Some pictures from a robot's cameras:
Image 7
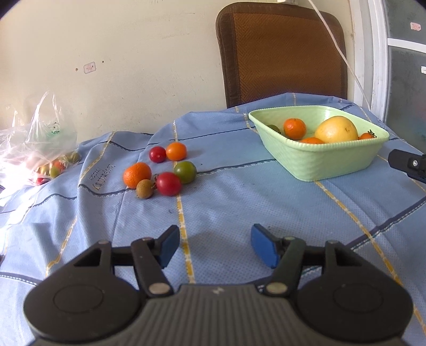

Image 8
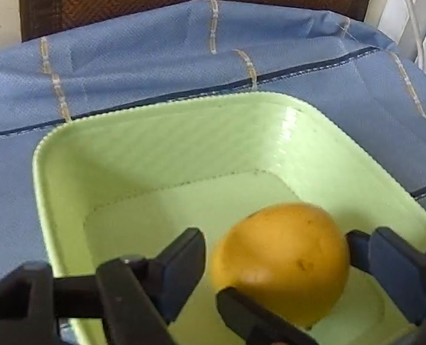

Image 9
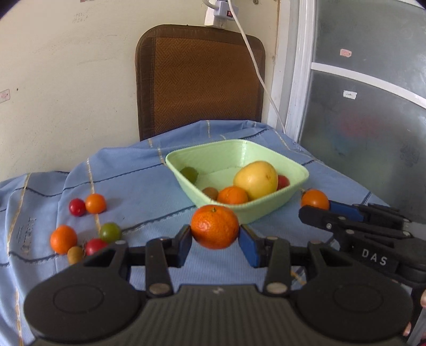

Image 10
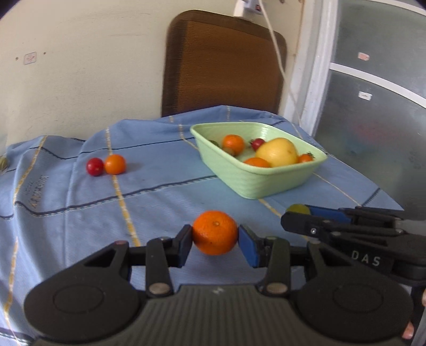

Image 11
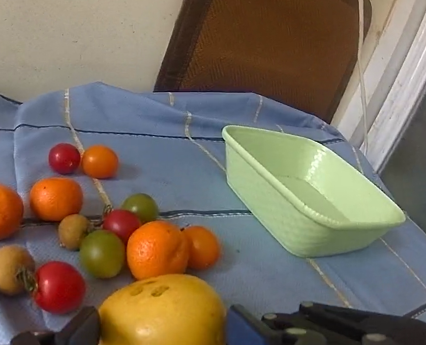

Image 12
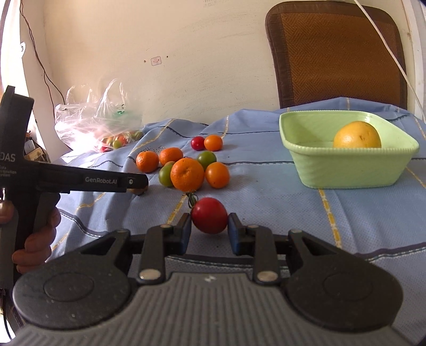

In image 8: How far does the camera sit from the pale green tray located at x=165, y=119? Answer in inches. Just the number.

9.7

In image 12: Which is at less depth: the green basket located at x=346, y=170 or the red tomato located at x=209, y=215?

red tomato

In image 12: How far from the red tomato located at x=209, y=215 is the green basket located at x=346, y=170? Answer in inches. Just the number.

5.4

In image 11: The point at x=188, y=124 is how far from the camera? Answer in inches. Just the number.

18.5

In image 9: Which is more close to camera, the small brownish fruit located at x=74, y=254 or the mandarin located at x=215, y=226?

mandarin

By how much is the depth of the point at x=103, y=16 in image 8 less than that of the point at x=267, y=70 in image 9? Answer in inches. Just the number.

7.2

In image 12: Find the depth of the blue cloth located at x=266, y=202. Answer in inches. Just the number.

7.4

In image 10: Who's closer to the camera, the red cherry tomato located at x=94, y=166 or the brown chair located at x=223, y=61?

red cherry tomato

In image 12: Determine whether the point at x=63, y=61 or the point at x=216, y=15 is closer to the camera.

point at x=216, y=15

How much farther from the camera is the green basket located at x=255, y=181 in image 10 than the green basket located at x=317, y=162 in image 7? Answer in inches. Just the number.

1.2

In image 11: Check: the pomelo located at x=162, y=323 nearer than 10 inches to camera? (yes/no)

yes

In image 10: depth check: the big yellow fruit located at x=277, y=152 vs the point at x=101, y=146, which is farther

point at x=101, y=146

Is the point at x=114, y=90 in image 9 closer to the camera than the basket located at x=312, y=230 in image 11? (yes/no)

no

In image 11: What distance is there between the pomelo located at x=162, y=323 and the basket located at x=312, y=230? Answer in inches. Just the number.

7.0

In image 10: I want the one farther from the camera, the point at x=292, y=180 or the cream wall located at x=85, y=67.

cream wall located at x=85, y=67

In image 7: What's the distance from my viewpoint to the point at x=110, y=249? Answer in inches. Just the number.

3.1

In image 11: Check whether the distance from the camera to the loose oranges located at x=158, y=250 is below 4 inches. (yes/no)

no

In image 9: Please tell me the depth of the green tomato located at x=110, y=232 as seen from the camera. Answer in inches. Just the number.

7.5

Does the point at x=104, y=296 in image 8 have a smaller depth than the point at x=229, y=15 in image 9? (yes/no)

yes

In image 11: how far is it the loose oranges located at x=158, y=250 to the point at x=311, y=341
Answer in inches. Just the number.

5.1

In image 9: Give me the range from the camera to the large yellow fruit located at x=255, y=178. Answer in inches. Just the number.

9.6

